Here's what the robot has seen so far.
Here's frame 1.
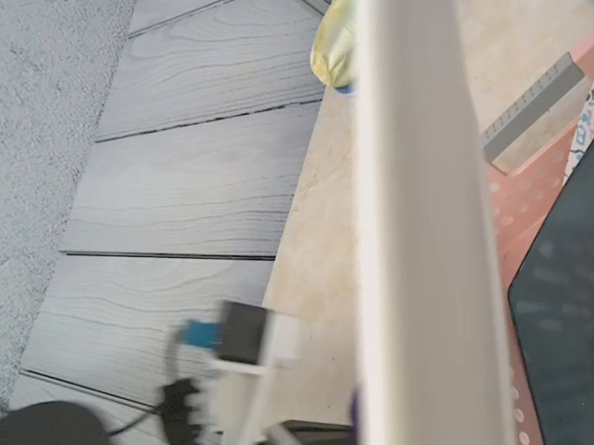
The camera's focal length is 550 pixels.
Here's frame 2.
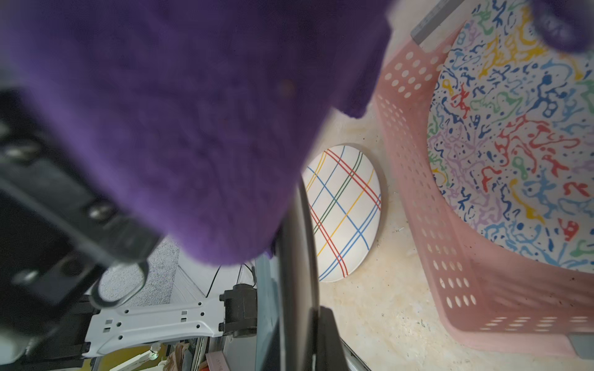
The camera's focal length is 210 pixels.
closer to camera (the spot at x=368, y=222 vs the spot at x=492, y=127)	the spot at x=492, y=127
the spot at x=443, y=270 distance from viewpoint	188 mm
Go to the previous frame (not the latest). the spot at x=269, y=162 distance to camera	816 mm
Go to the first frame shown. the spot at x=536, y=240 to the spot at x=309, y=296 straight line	362 mm
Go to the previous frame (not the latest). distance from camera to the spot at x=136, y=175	745 mm
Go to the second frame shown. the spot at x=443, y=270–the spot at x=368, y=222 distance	147 mm
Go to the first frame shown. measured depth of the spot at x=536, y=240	325 mm
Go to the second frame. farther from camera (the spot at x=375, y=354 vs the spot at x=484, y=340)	the spot at x=375, y=354
